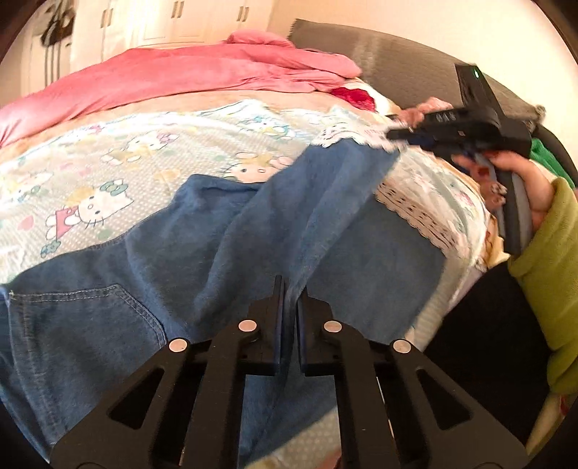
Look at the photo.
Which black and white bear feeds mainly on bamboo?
The giant panda
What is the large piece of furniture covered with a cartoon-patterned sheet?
It is a bed.
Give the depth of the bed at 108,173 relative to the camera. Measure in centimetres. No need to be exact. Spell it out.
twenty-two centimetres
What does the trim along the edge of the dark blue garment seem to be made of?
It seems to be made of lace.
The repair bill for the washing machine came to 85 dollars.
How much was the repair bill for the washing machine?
85 dollars
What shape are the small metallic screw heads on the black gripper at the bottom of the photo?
Round
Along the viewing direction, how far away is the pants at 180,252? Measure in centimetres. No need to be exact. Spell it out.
sixteen centimetres
